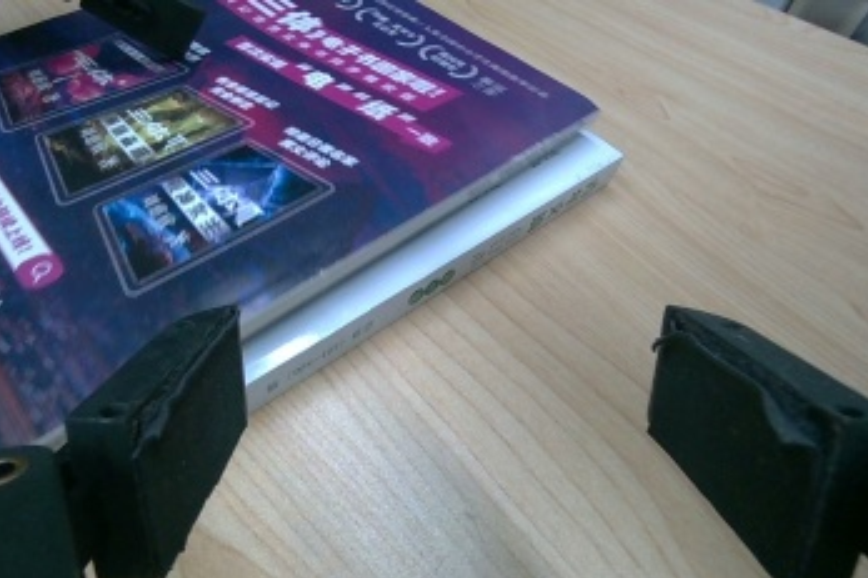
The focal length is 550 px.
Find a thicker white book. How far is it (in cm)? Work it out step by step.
Location: (461, 263)
Endpoints: (409, 244), (441, 292)
Apparent size = sqrt((441 - 409)^2 + (292 - 244)^2) = 58 px
True size ≈ 2.1 cm
Distance from the camera = focal length * true size / apparent size = 550 * 2.1 / 58 = 19.9 cm
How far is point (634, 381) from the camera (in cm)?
17.9
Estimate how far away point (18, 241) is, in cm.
16.4
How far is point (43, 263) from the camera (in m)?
0.159
